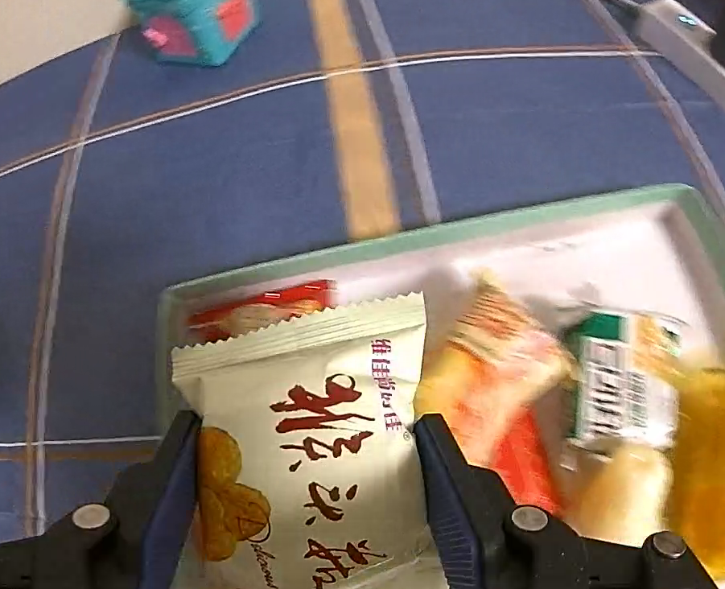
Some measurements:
Please compare the cream packet @ <320, 482> and the spot at pixel <545, 468> and say which is nearer to the camera.
=> cream packet @ <320, 482>
Pick the farther one: the spot at pixel <687, 353> or the spot at pixel <129, 61>.
=> spot at pixel <129, 61>
Of the spot at pixel <356, 481> and the spot at pixel <628, 422>, which one is farther from the camera?
=> spot at pixel <628, 422>
From where this photo was taken, how far away is the spot at pixel <625, 249> (mm)? No need to be exact. Digits only.
=> 247
